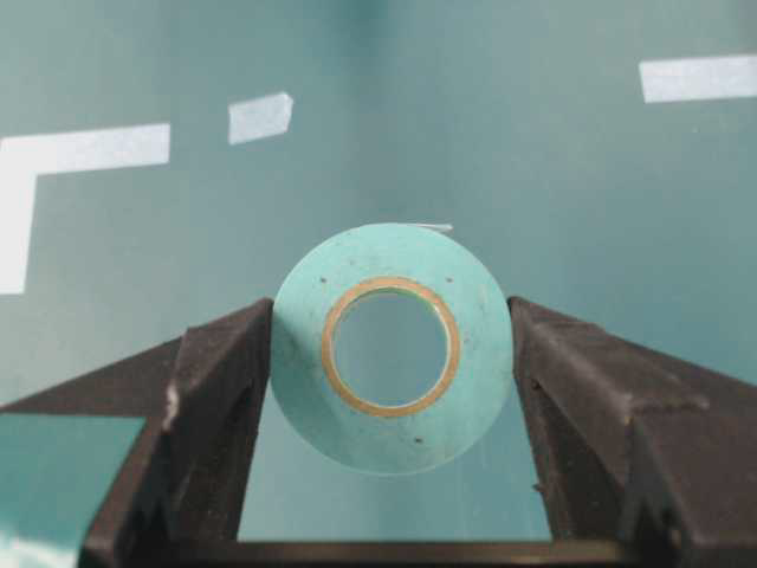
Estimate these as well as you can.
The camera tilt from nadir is 17°.
